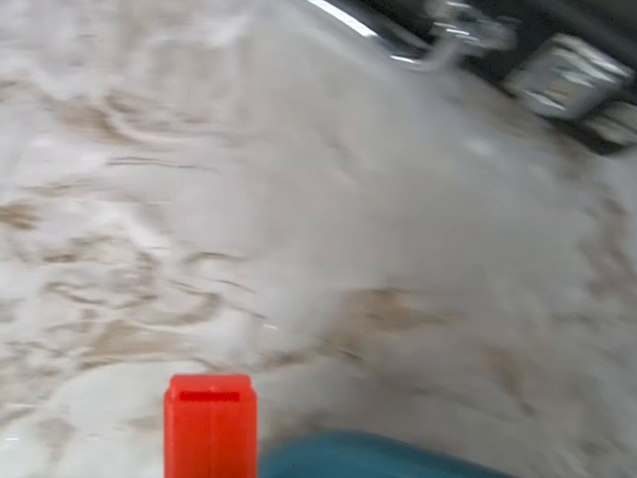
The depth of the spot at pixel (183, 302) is 229 mm.
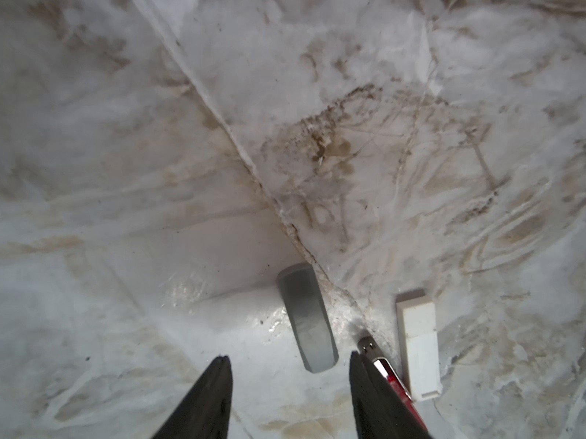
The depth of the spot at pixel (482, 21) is 113 mm.
